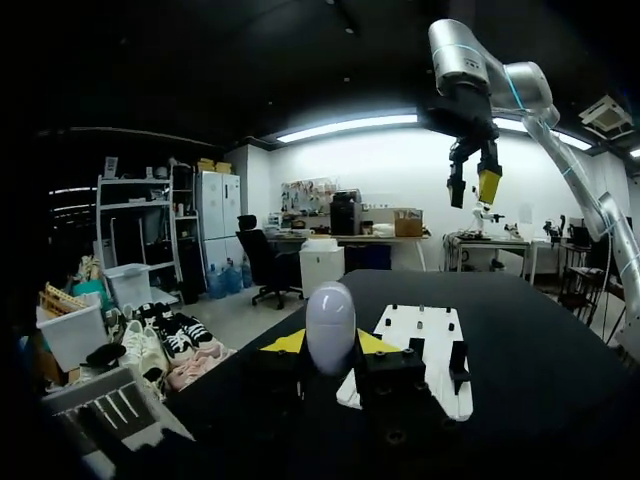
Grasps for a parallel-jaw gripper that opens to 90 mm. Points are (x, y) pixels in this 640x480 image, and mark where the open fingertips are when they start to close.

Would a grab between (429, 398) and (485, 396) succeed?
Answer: No

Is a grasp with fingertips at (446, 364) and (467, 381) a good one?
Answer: No

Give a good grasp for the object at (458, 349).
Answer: [[442, 372], [471, 372]]

